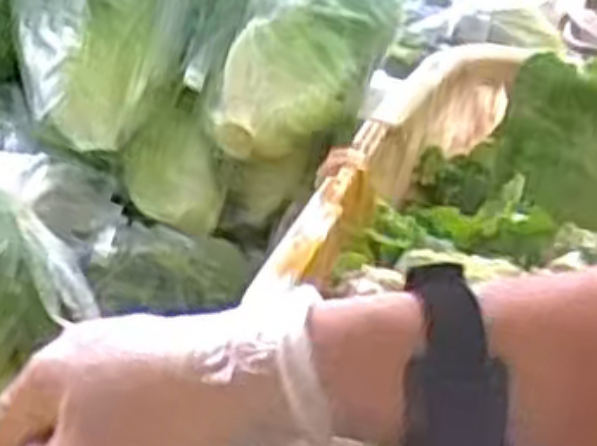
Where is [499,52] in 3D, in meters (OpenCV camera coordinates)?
(0.158, -0.135, 0.939)

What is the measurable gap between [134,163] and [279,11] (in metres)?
0.17

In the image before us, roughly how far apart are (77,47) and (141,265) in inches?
6.68

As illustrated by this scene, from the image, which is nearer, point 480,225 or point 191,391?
point 191,391

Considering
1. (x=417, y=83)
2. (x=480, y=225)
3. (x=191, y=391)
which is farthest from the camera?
(x=417, y=83)

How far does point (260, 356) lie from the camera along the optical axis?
15.65 inches

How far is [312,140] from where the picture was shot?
2.974ft

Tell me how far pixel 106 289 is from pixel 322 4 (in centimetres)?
28.6

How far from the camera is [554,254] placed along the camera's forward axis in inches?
31.61

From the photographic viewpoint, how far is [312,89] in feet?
2.97

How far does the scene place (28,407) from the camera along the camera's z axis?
0.42 metres

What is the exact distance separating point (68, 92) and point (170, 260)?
153 mm

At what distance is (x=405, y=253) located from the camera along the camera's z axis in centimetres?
73.5

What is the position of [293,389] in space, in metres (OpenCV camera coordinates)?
(-0.002, 0.056, 0.398)

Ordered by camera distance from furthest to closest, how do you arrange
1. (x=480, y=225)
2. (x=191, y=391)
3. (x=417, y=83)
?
1. (x=417, y=83)
2. (x=480, y=225)
3. (x=191, y=391)

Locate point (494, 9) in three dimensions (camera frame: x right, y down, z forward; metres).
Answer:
(0.253, -0.278, 1.544)

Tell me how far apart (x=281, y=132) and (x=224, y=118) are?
48 millimetres

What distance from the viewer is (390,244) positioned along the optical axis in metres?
0.74

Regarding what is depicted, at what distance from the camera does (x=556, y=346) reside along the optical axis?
1.323ft

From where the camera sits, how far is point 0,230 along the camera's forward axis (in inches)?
31.43

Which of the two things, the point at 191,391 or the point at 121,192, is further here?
the point at 121,192

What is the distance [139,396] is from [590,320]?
153mm
